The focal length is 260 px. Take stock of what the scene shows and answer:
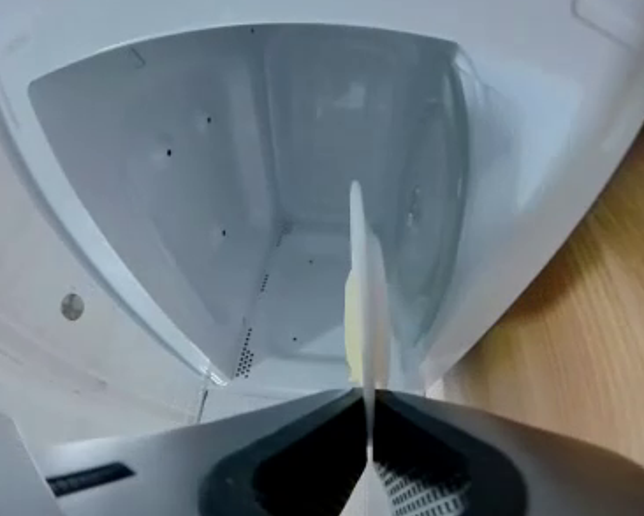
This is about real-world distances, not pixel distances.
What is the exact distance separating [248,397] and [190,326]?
112mm

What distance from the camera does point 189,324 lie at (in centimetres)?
20.5

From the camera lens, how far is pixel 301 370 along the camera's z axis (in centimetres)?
28.6

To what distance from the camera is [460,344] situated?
0.521 feet

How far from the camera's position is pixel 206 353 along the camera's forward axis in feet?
0.75

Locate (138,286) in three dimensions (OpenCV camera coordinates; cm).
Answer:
(-11.3, 1.6, 15.2)

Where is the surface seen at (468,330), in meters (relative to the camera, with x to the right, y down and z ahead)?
(0.089, 0.045, 0.144)

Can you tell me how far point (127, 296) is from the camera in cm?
16.1

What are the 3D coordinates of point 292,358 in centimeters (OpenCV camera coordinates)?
(-3.5, 11.3, 29.4)

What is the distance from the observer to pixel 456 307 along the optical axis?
0.449 ft

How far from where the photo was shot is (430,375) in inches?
7.91

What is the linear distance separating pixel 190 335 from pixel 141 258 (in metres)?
0.08

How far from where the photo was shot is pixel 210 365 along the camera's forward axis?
242 mm

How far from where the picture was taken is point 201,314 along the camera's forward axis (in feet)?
0.73
